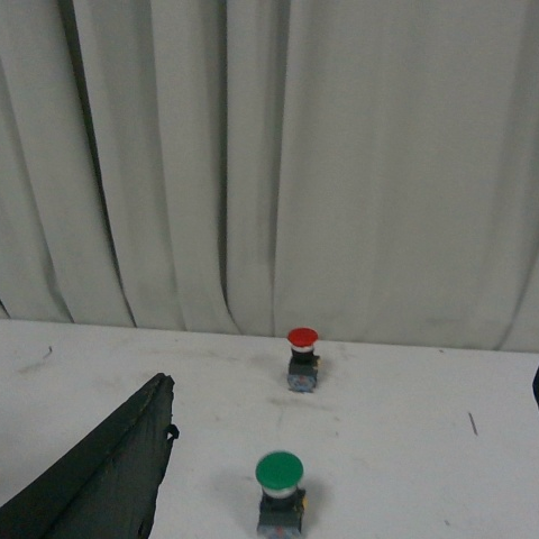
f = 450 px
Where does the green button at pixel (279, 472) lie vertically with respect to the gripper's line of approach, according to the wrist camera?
down by 239 millimetres
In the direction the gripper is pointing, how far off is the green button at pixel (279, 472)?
about 149 millimetres
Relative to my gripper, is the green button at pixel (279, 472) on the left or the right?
left
